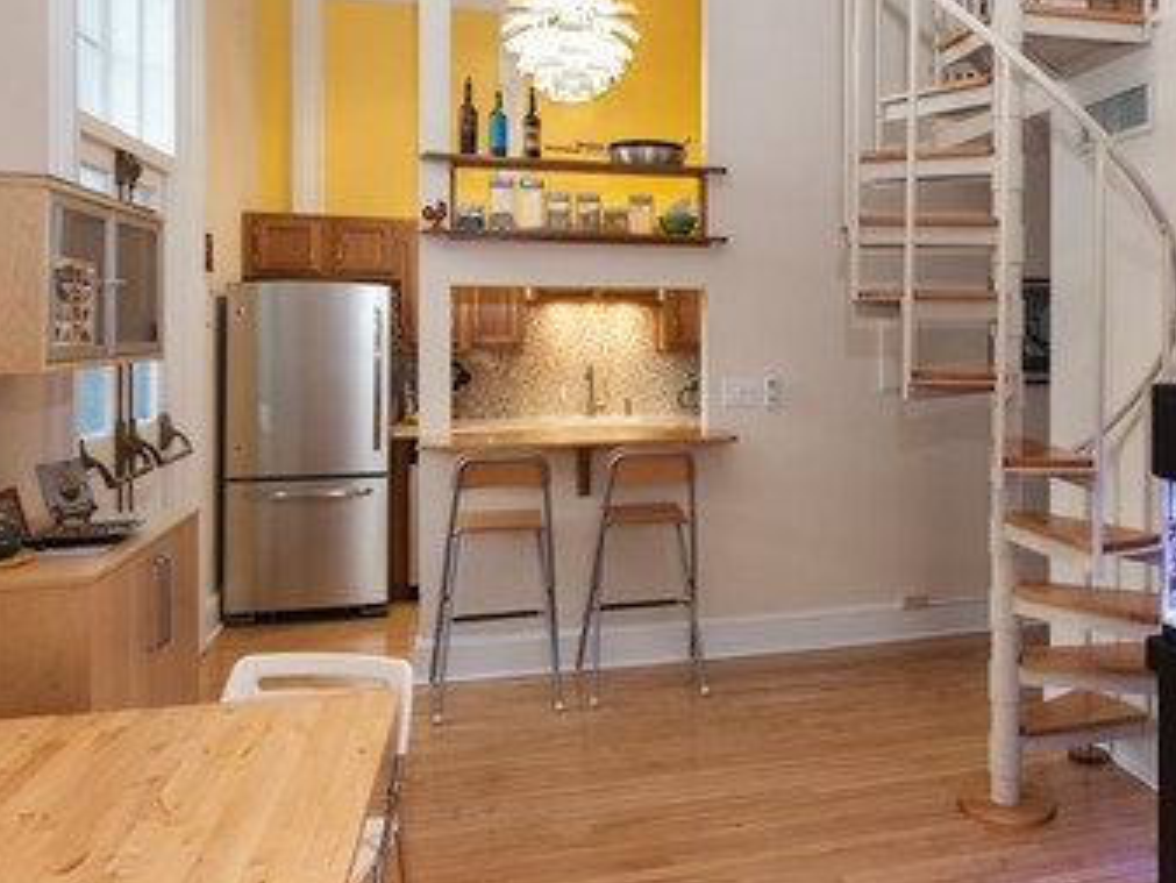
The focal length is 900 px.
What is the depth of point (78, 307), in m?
2.304
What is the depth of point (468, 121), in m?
4.070
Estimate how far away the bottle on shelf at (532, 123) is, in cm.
418.4
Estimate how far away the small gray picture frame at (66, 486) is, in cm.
263.9
